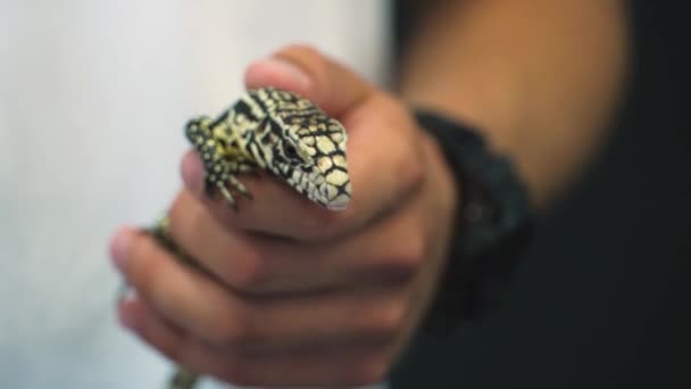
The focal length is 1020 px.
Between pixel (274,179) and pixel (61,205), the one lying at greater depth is pixel (61,205).
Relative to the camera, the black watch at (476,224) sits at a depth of 35.5 cm.
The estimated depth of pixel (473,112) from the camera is 43.1 cm.
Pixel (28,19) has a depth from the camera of 32.6 cm.
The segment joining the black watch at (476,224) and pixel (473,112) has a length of 8.9 cm.
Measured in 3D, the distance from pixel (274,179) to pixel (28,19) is 11.2 cm.
